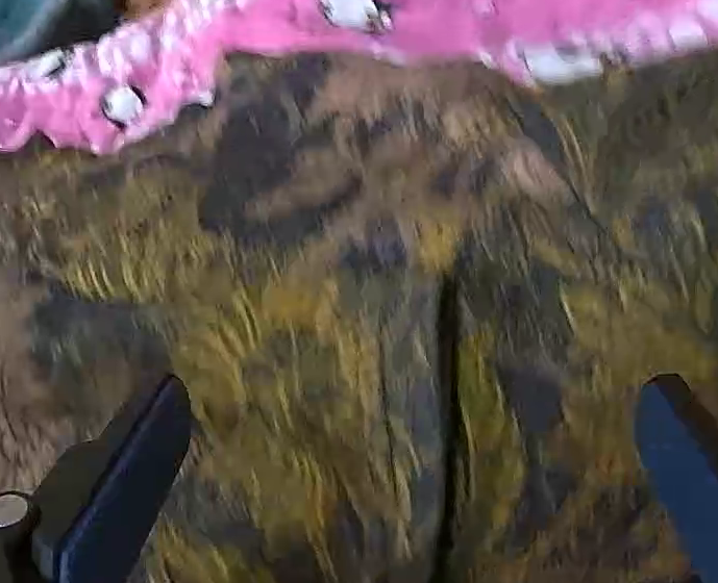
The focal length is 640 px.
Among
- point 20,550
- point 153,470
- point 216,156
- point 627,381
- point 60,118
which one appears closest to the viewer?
point 20,550

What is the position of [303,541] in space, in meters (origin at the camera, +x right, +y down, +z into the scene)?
(-0.016, 0.070, 0.168)

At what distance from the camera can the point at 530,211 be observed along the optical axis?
0.16m

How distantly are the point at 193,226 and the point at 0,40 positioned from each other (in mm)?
514

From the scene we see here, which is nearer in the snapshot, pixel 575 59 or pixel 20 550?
pixel 20 550

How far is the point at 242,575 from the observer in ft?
0.57

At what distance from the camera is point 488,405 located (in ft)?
0.51

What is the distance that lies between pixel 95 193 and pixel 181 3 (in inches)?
9.38

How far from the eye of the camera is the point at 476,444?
15.4cm

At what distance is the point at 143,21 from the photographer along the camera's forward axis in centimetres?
43.4

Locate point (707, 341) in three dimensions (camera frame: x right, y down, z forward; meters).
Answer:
(0.081, 0.014, 0.135)

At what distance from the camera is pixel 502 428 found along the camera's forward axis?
15.2 cm

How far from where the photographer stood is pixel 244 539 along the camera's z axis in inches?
6.94

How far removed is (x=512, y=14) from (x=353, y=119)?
0.16m

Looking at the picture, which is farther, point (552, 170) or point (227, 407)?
point (227, 407)

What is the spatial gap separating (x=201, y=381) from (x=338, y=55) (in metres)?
0.14

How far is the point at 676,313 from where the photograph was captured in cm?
13.8

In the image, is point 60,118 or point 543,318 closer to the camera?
point 543,318

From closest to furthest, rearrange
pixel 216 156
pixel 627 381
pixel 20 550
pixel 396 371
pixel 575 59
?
pixel 20 550
pixel 627 381
pixel 396 371
pixel 216 156
pixel 575 59

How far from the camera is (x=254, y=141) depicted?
230mm

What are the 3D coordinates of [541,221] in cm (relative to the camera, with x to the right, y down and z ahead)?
(4.6, -1.7, 15.7)

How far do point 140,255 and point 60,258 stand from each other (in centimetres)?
4.4

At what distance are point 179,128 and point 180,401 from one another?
0.19 metres
